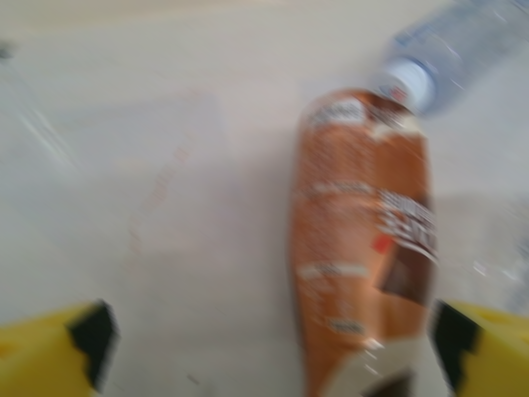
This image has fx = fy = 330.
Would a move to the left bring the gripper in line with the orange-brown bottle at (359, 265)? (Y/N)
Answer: N.
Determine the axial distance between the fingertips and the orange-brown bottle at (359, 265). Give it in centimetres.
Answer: 1.9 cm.
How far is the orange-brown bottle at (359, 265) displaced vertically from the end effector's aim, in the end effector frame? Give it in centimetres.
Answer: Up by 0.5 cm.
